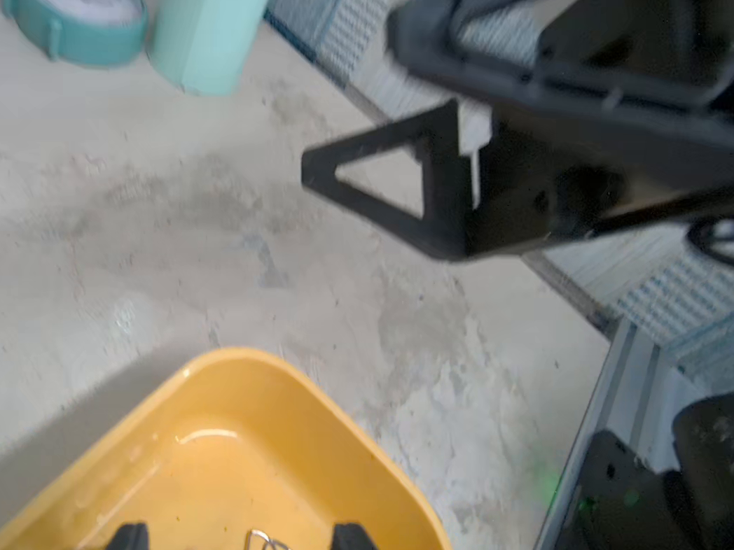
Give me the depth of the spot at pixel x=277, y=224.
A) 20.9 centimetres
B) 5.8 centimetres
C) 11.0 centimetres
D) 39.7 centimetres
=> D
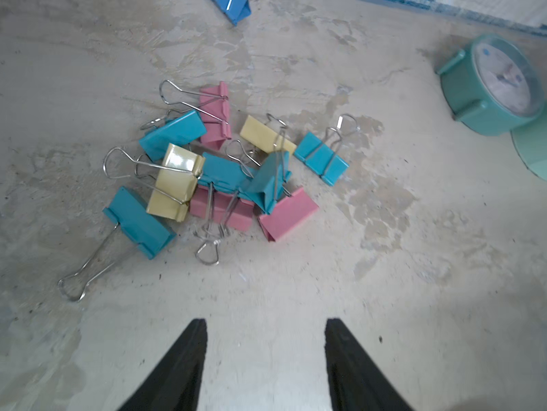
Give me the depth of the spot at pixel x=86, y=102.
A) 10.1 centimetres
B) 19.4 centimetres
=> B
